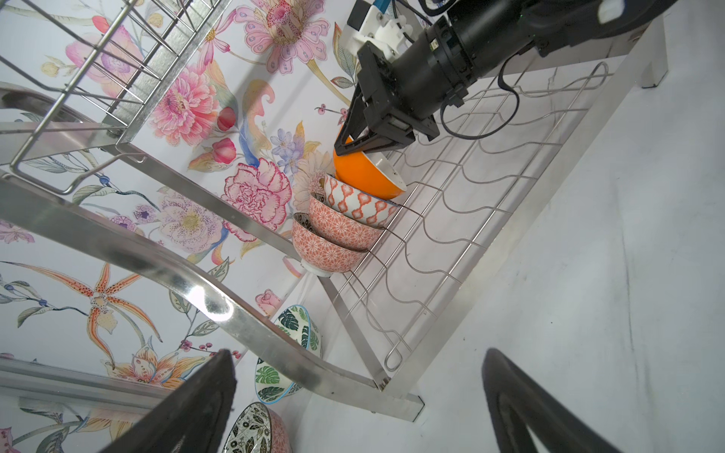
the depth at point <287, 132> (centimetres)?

It's roughly 49.2 cm from the lens.

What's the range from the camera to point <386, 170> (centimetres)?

Somewhere near 31.1 cm.

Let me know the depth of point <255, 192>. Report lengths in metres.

0.503 m or so.

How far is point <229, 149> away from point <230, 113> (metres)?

Somewhere around 0.059 m.

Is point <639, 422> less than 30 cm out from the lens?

yes

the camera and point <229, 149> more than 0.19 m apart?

yes

